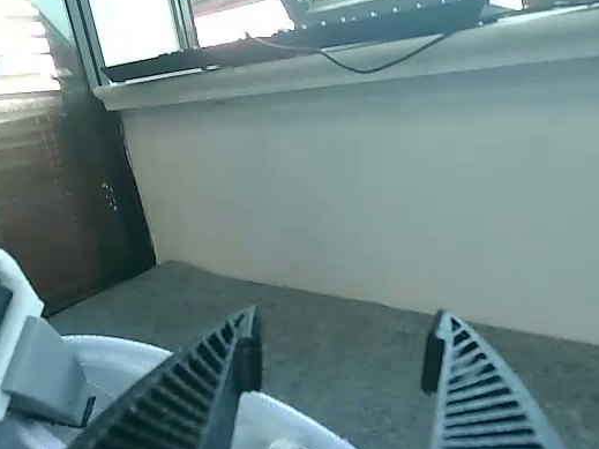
Camera-to-plain cream wall @ 404,211 range?
Options: 0.11 metres | 0.50 metres | 1.06 metres | 0.24 metres
0.50 metres
Could you estimate how far the spot at pixel 556,374 is from the camera?
Options: 0.41 metres | 0.23 metres
0.41 metres
Depth to the pale sill @ 441,47, please.
Options: 0.75 metres | 0.39 metres
0.39 metres
How far into the scene is the spot at pixel 387,368, counting from the camera?
Options: 4.12 metres | 1.98 metres | 0.46 metres | 0.95 metres
0.46 metres
How far from the camera would you say the spot at pixel 208,88 is?
Options: 0.10 metres | 0.54 metres | 0.17 metres | 0.30 metres
0.54 metres
Which is nearer to us in this shot, the spot at pixel 352,74 or the spot at pixel 163,254?
Options: the spot at pixel 163,254 | the spot at pixel 352,74
the spot at pixel 352,74
Give me the range from the camera to the spot at pixel 418,14.
Options: 0.65 metres | 0.23 metres | 1.08 metres | 0.39 metres
0.39 metres
Range to the spot at pixel 159,300?
Options: 1.89 metres | 1.14 metres | 0.68 metres
0.68 metres
